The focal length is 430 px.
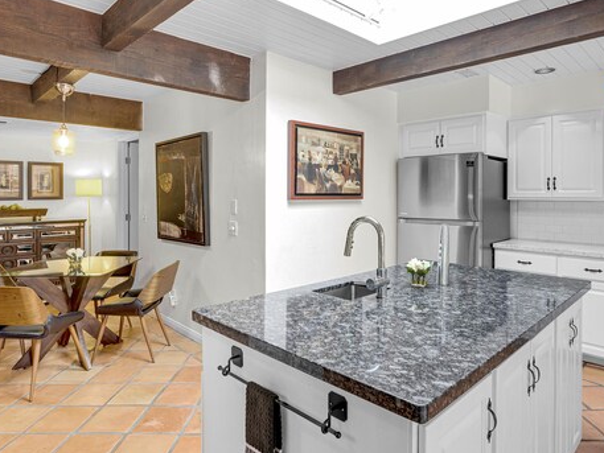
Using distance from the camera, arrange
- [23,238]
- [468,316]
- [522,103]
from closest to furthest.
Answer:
[468,316]
[522,103]
[23,238]

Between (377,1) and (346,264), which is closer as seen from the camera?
(377,1)

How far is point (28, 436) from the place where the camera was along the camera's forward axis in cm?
260

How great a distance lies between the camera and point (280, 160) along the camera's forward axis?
3.34 m

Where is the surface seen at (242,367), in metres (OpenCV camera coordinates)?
(-0.21, 0.50, 1.54)

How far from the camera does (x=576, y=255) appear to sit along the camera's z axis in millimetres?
3369

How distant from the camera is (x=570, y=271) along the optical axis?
3.41 m

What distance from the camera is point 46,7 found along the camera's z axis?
94.9 inches

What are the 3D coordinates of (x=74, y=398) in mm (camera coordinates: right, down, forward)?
(-1563, 1183, 3064)

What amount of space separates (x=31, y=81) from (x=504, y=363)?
4681mm

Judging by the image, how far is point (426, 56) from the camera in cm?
301

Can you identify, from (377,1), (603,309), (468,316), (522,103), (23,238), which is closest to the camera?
(468,316)

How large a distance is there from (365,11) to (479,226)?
2061 mm

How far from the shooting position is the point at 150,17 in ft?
7.14

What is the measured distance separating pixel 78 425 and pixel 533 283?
9.17 ft

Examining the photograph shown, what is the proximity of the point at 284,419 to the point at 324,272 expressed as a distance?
7.79 feet

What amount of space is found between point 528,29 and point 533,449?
227 cm

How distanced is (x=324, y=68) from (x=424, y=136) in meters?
1.28

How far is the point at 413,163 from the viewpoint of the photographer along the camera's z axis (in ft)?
13.8

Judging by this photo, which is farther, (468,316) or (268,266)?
(268,266)

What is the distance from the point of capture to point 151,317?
496cm

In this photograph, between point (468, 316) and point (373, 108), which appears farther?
point (373, 108)

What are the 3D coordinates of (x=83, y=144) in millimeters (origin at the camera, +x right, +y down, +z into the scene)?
(-3367, -1278, 6733)
